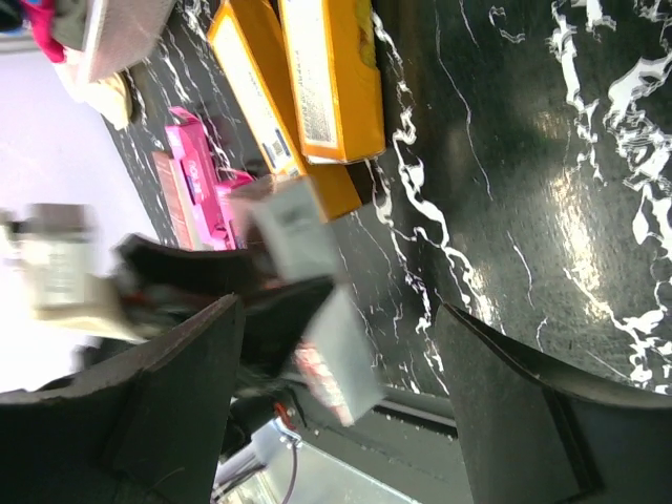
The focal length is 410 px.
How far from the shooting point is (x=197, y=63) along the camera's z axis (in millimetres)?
454

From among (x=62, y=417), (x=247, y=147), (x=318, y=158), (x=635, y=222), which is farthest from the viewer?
(x=247, y=147)

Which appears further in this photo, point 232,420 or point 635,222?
point 232,420

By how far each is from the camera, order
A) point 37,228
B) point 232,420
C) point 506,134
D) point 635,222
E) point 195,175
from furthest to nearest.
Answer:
1. point 232,420
2. point 195,175
3. point 506,134
4. point 635,222
5. point 37,228

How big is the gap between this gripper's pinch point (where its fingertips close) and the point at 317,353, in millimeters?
138

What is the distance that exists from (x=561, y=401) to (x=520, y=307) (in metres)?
0.227

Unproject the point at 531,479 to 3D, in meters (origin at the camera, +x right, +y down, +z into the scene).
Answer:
(0.035, 0.040, 0.073)

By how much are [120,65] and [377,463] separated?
57.0cm

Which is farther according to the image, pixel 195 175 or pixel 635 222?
pixel 195 175

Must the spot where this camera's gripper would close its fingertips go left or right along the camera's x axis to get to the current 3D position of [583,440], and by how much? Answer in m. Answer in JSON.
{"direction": "right", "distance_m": 0.036}

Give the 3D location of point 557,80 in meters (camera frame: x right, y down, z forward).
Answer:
(0.109, -0.088, 0.204)

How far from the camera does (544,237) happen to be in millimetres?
242

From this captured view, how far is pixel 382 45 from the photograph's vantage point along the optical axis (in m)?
0.271

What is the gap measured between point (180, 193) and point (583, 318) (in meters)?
0.490

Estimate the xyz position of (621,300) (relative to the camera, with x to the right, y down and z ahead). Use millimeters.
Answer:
(154, 24, 224)

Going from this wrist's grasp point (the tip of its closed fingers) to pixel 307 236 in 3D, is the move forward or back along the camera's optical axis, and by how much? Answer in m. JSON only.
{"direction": "forward", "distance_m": 0.114}

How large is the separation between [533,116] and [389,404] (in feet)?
1.120

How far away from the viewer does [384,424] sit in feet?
1.534

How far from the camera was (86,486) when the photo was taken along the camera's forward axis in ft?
0.210

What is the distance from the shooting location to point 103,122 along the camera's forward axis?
86.3 centimetres

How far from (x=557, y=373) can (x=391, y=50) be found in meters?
0.244

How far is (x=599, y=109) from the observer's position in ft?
0.642

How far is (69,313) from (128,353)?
0.117m

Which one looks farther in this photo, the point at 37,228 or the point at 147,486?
the point at 37,228

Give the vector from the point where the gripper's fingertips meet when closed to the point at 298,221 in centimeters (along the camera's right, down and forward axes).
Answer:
(-2.4, -4.2, 10.9)

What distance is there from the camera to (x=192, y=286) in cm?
27.4

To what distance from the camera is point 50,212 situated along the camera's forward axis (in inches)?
7.27
